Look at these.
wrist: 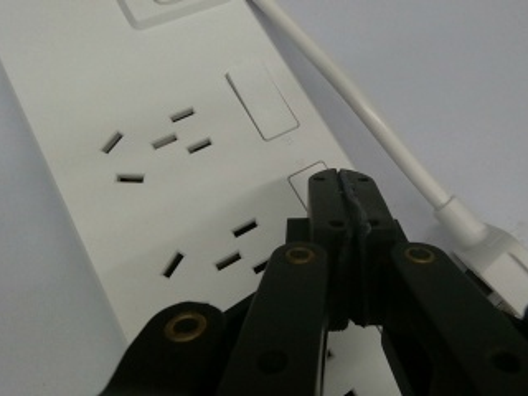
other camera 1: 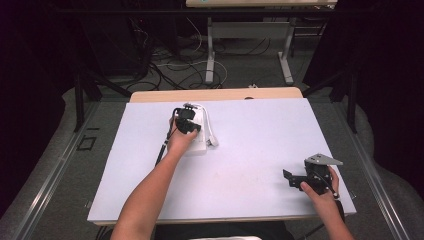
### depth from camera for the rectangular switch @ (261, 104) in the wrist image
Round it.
12 cm

